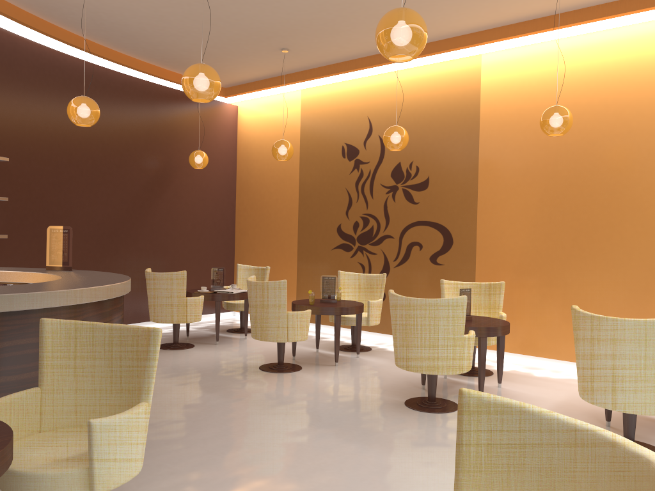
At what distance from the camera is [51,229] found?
528cm

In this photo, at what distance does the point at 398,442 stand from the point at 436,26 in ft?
15.9

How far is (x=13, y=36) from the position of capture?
22.0 ft

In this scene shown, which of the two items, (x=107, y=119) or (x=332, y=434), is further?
(x=107, y=119)

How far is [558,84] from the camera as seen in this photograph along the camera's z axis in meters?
6.67

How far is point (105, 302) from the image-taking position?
400 centimetres

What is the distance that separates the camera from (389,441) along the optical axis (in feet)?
13.5

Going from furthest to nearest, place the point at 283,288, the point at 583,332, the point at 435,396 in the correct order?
the point at 283,288 > the point at 435,396 > the point at 583,332

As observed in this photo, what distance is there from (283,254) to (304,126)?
83.6 inches

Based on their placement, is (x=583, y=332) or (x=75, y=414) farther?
(x=583, y=332)

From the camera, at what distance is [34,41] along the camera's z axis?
7.21m

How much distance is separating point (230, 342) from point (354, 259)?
7.21ft

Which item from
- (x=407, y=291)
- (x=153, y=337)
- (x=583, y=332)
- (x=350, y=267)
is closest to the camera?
(x=153, y=337)

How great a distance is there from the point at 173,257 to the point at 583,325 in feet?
22.1

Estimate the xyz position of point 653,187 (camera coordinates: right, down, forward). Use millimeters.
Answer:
(3476, -617, 6049)

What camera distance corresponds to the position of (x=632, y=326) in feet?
12.1

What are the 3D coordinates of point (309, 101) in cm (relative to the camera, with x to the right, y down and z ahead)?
(-29, -232, 912)

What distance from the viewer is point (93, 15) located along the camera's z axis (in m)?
6.64

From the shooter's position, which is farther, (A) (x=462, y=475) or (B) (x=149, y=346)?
(B) (x=149, y=346)

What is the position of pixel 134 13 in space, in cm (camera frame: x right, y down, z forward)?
(-222, -268, 653)

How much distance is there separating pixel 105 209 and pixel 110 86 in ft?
5.77

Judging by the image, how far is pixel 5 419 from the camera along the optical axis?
8.67 feet

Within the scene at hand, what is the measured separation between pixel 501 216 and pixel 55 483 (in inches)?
234
